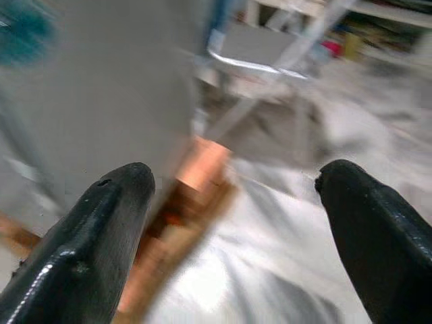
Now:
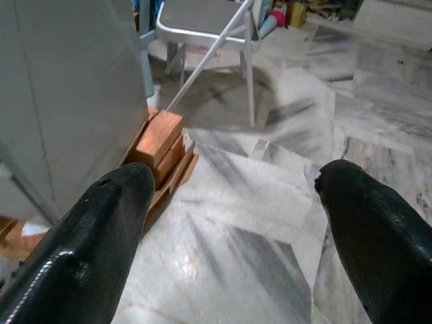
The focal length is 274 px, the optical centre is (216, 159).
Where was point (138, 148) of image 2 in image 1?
[179, 178]
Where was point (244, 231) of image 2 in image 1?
[283, 279]
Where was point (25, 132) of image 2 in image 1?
[78, 170]
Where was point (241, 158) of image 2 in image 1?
[285, 197]
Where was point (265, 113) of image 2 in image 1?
[314, 149]
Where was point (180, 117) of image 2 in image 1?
[223, 147]
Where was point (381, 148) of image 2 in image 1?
out of view
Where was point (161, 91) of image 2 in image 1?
[208, 118]
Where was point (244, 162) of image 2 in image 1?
[287, 201]
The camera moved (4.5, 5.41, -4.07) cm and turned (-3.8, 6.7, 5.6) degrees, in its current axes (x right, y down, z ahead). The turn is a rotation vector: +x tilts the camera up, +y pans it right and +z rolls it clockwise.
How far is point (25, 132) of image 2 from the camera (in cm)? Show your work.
In image 1: (78, 170)
Lens distortion: small
Without the rotation = (78, 170) rotated by (3.8, -6.7, -5.6) degrees = (37, 168)
Disparity in y = 168 - 132 = 36 px
Pixels from centre = 168 - 159 = 9 px
Depth = (focal length × move down - pixels from centre × move ahead) / disparity = (274 × 5.41 - 9 × (-4.07)) / 36 = (1482.34 - (-36.63)) / 36 = 1518.97 / 36 = 42.2 cm
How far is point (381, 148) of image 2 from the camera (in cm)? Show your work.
In image 1: out of view, so can't triangulate
Depth by eye ≈ 123.6 cm
